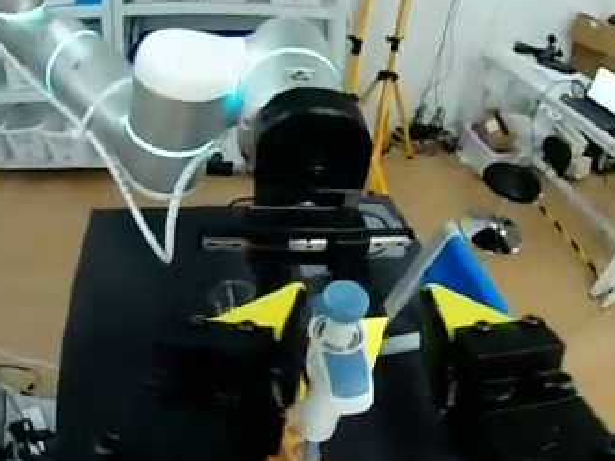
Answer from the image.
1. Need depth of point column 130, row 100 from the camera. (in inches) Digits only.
13.5
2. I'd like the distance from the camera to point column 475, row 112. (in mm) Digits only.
2789
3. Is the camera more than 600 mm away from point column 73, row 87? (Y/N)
N.
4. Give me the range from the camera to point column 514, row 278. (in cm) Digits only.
176.0
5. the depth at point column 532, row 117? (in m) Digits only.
2.591
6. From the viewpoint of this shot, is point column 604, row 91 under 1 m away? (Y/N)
N.
